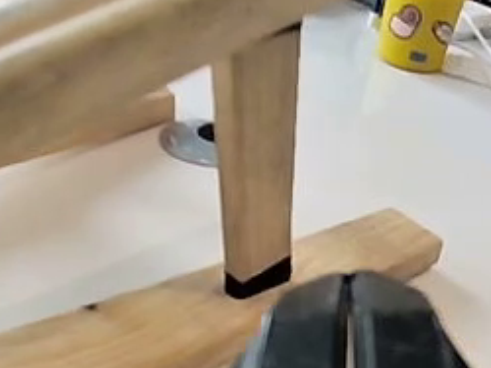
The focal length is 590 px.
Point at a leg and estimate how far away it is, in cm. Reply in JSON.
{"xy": [256, 83], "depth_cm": 16.0}
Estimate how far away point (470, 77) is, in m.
0.575
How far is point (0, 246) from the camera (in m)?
0.256
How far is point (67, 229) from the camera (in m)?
0.275
